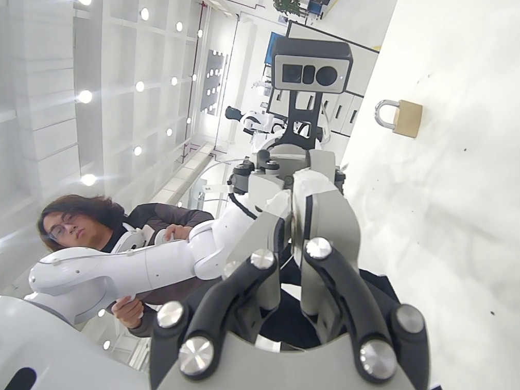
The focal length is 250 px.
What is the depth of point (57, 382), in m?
0.27
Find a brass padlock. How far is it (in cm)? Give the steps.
Pixel: (407, 119)
Opposite edges: (393, 131), (402, 100)
Size in pixels = √((402 - 393)² + (131 - 100)²) = 32 px
Real size ≈ 4.1 cm
Depth = focal length × real size / size in pixels = 250 × 4.1 / 32 = 32.0 cm
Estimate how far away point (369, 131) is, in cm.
47.8
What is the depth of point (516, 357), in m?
0.16
